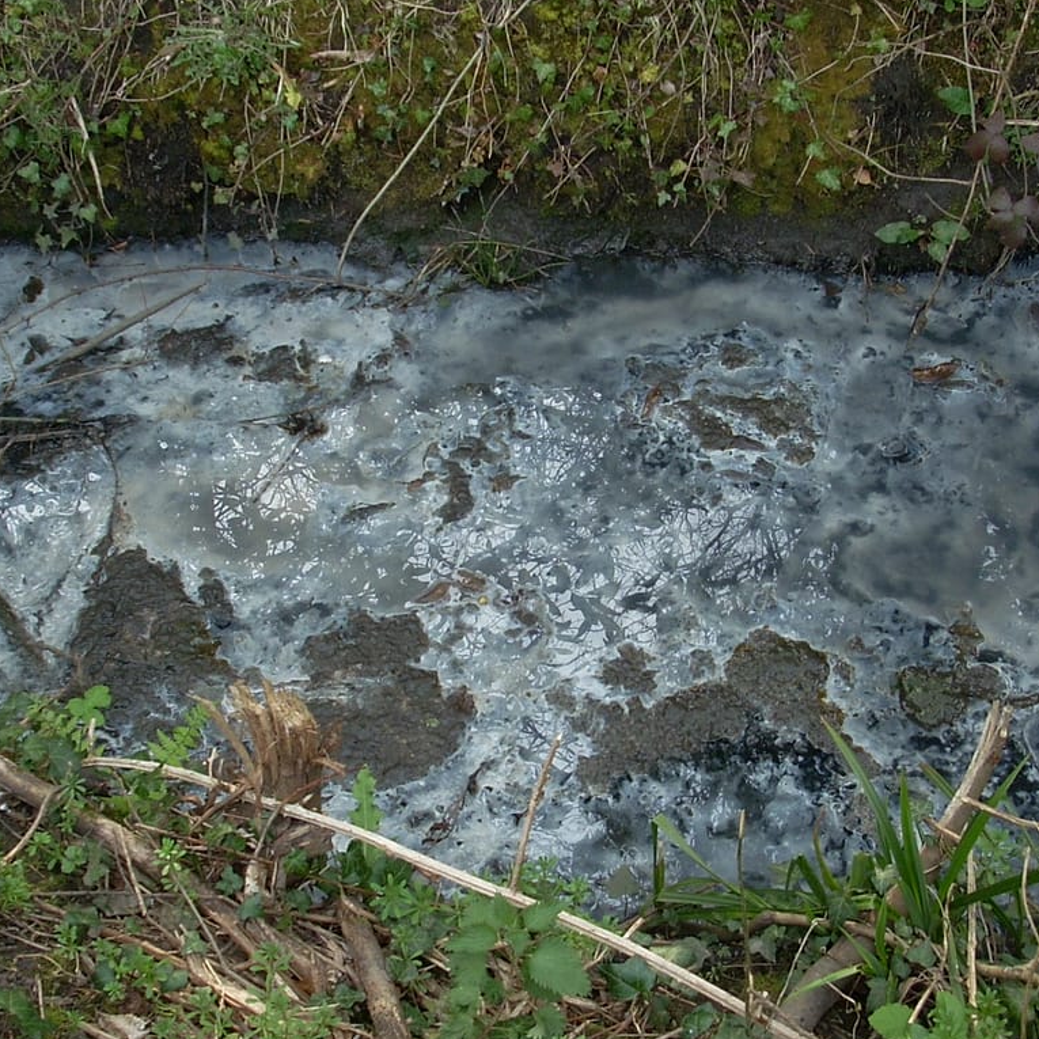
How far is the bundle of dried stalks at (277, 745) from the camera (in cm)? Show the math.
Edge pixels: (239, 683), (318, 807)
Physical span ≈ 25.2 cm
Apparent span = √((318 − 239)² + (807 − 683)²) = 147 px
Focal length ≈ 1390 px
Distance from the camera = focal length × physical span ÷ apparent span = 1390 × 25.2 ÷ 147 = 238.3 cm
